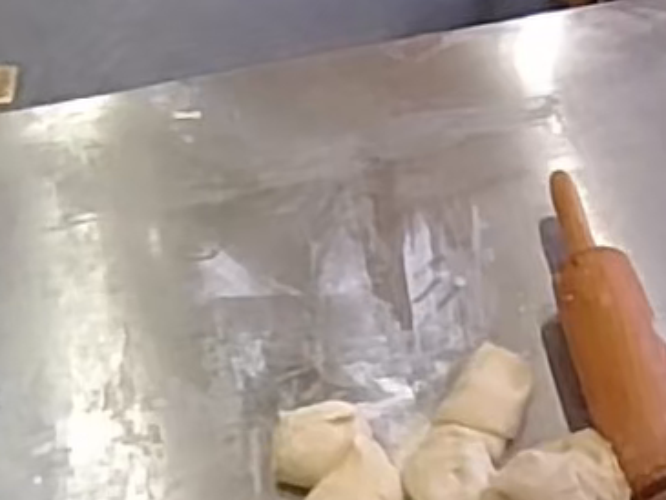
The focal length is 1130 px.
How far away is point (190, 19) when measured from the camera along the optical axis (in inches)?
92.57

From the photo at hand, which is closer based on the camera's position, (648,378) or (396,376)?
(648,378)

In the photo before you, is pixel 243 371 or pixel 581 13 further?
pixel 581 13

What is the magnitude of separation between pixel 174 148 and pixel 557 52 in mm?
319

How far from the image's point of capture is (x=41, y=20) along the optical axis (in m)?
2.37

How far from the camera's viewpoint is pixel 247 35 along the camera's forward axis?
231.0cm

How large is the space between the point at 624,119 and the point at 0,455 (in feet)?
1.66

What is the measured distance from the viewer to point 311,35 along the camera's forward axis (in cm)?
229.1

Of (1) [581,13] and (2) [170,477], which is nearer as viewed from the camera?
(2) [170,477]

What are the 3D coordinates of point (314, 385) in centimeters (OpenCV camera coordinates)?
(-1.1, 8.4, 70.3)

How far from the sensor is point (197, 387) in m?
0.71

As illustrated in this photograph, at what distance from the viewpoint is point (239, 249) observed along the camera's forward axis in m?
0.78

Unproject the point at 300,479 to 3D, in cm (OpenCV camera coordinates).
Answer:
(-1.8, 12.8, 63.3)

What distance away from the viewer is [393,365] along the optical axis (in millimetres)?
710

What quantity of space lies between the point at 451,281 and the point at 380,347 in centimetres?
7.1

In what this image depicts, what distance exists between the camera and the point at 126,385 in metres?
0.72

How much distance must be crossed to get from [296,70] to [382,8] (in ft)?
4.69

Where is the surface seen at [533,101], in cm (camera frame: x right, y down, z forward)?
(15.8, -11.7, 88.2)

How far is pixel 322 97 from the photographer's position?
898 mm

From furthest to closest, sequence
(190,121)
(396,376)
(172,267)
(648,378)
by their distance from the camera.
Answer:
1. (190,121)
2. (172,267)
3. (396,376)
4. (648,378)

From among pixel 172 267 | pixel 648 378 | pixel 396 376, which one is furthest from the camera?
pixel 172 267

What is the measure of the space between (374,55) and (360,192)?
169 millimetres

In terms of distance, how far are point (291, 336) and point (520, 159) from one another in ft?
0.76
